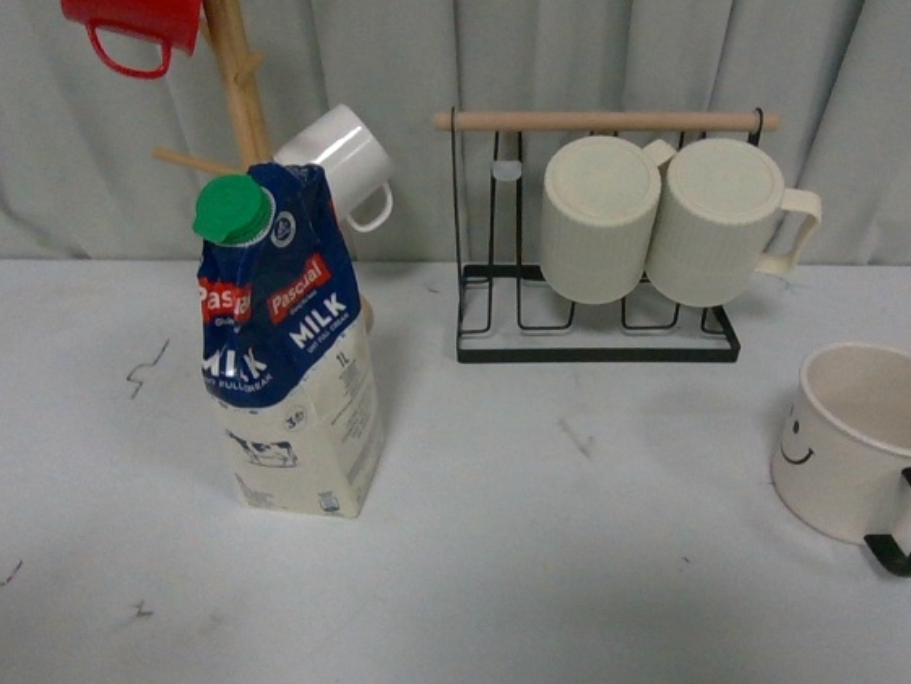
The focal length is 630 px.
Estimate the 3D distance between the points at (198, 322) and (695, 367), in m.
0.371
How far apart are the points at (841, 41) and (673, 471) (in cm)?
36.3
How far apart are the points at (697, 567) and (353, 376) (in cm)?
22.8
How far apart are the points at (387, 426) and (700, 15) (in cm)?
37.5
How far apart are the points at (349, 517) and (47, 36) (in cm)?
41.1
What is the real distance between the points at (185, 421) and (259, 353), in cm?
19.0
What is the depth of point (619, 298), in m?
0.508
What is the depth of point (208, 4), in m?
0.384
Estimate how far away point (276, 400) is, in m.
0.321
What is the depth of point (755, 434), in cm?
46.3
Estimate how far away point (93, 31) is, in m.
0.365
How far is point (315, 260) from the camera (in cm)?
34.8
